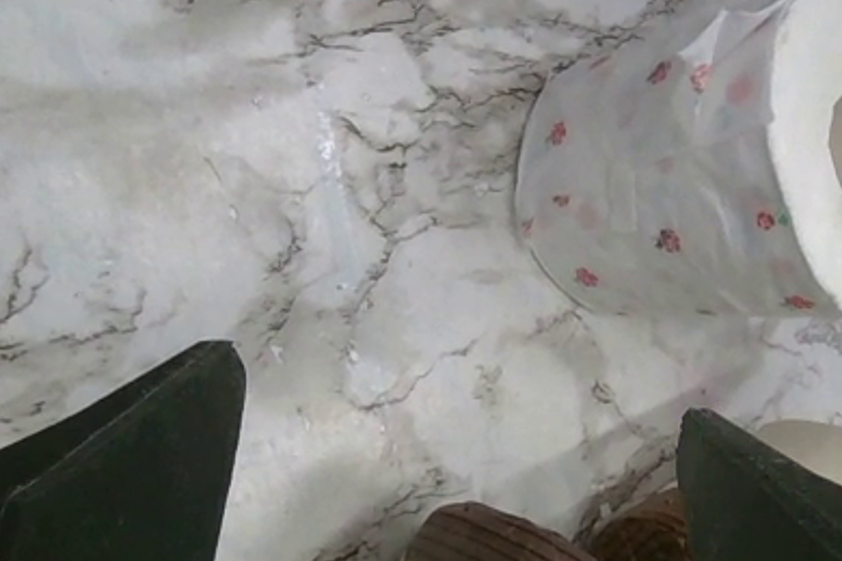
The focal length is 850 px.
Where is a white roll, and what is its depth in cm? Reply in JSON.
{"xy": [745, 162], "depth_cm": 24.9}
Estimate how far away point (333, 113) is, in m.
0.285
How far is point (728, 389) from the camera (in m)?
0.414
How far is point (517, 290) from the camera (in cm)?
33.3
